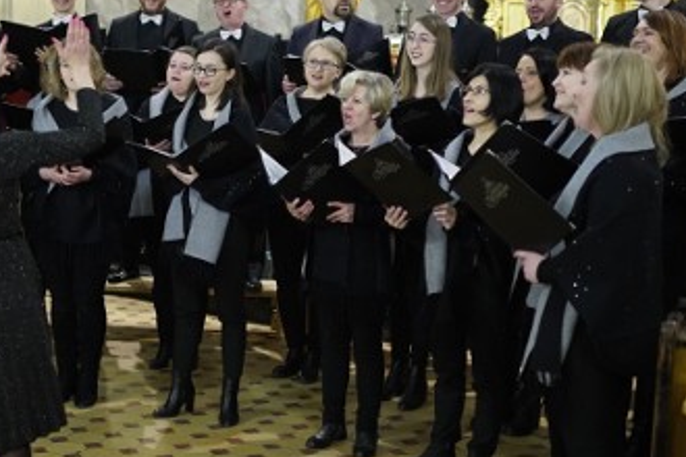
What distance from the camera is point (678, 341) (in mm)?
3172

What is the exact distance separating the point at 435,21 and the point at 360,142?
0.73 meters

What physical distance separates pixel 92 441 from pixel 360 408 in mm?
1112

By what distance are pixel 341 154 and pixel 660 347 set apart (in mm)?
1749

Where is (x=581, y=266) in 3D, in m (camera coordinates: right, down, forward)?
(0.62, 0.10, 3.40)

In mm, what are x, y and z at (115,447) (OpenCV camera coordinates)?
(-920, 888, 5073)

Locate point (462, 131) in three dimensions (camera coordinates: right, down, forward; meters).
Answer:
(0.46, -0.37, 4.97)

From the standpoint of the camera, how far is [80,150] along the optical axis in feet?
11.1

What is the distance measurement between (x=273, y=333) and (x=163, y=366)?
989mm

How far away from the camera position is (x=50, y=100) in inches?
205

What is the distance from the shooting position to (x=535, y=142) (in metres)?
3.93

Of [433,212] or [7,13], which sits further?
[7,13]

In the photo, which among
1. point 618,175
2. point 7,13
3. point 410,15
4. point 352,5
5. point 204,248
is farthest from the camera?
point 410,15

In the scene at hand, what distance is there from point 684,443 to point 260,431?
8.19ft

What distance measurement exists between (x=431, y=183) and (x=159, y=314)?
7.56 feet

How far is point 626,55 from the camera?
11.5ft

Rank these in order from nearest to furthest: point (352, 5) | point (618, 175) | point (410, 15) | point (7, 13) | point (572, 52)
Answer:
point (618, 175) < point (572, 52) < point (352, 5) < point (7, 13) < point (410, 15)

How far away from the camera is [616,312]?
11.1 ft

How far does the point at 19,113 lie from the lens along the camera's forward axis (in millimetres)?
5231

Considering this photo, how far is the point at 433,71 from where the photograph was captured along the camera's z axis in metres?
5.30

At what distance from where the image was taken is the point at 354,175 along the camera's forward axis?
463 centimetres

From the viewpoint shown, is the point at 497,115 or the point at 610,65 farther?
the point at 497,115
